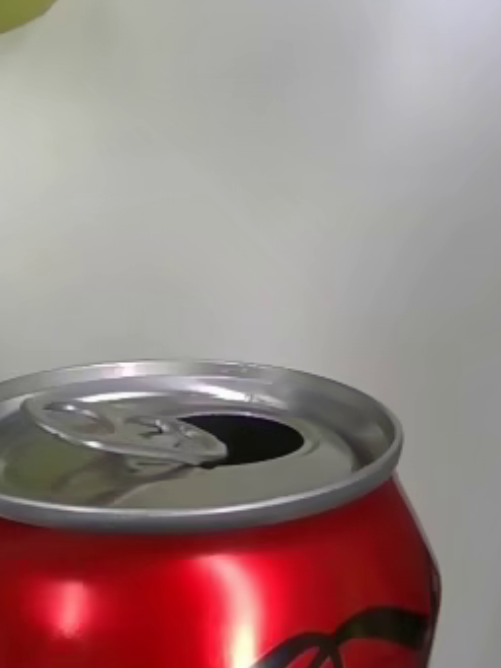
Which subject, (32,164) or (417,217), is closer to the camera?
(32,164)

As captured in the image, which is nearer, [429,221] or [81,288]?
[81,288]

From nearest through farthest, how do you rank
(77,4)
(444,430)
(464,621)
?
(464,621), (444,430), (77,4)

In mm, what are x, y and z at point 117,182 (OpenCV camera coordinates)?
(-77, -86, 454)

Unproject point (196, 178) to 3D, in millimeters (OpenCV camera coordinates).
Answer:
(-32, -89, 465)

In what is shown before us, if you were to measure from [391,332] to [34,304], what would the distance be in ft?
0.668

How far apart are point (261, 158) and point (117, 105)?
0.295ft

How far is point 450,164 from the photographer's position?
0.505 metres

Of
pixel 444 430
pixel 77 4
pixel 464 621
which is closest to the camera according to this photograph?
pixel 464 621

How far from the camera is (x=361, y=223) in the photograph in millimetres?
479

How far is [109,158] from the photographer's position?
45.7 centimetres

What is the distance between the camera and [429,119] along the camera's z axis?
0.511m

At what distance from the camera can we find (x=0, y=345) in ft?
1.344

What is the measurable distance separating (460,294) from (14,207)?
0.864 feet

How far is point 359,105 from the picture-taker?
1.653 ft

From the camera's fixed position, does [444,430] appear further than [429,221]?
No

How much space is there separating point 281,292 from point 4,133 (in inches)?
7.17

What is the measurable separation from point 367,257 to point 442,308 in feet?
0.175

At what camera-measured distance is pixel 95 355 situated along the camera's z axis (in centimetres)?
41.9

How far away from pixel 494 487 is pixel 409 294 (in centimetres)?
12.1

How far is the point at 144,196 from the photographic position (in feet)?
1.491

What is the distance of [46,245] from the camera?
0.433 meters

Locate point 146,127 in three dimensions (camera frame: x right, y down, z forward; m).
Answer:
(-0.061, -0.120, 0.468)
